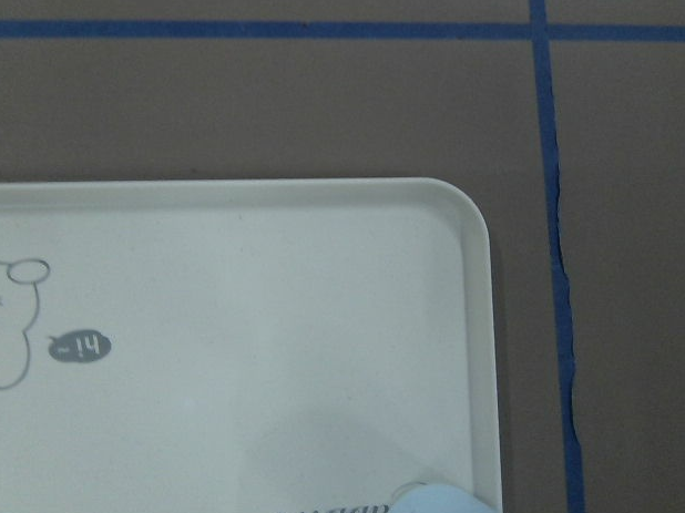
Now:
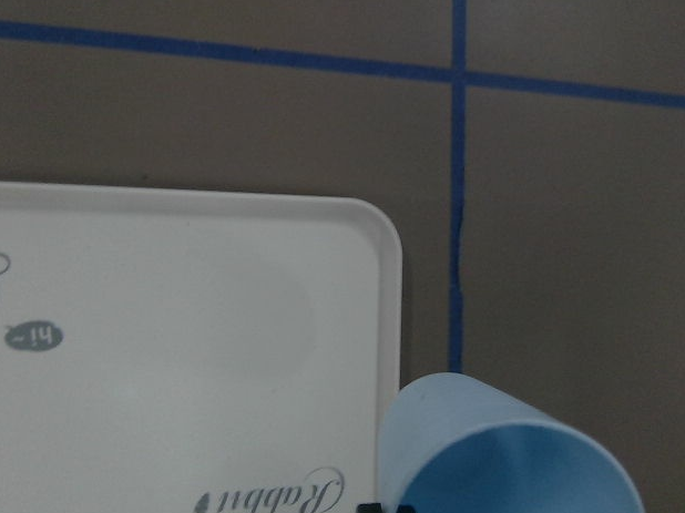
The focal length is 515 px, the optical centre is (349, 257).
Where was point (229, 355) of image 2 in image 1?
[296, 361]
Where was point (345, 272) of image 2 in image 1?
[422, 261]
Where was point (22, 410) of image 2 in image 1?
[70, 431]
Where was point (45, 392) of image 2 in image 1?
[94, 410]
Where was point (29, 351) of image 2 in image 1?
[75, 363]
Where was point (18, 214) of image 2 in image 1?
[58, 212]
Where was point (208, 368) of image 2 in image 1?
[273, 377]
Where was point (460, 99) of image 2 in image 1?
[544, 56]
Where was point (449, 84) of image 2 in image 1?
[529, 41]
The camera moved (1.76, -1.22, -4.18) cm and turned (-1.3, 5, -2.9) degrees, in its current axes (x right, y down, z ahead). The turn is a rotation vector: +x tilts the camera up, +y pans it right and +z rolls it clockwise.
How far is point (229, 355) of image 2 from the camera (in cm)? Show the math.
Match in image 1: (296, 361)
Lens distortion: small
Without the rotation = (296, 361) rotated by (1.3, -5, 2.9) degrees = (245, 346)
Disparity in x = 245 - 229 = 16 px
Pixels from centre = 245 - 349 = -104 px
Depth = (focal length * move right - pixels from centre * move ahead) / disparity = (515 * 1.76 - (-104) * (-4.18)) / 16 = (906.4 - 434.72) / 16 = 471.68 / 16 = 29.5 cm
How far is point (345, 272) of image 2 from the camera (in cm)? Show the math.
Match in image 1: (422, 261)
Lens distortion: small
Without the rotation = (422, 261) rotated by (1.3, -5, 2.9) degrees = (377, 252)
Disparity in x = 377 - 345 = 32 px
Pixels from centre = 377 - 349 = 28 px
Depth = (focal length * move right - pixels from centre * move ahead) / disparity = (515 * 1.76 - 28 * (-4.18)) / 32 = (906.4 - (-117.04)) / 32 = 1023.44 / 32 = 32.0 cm
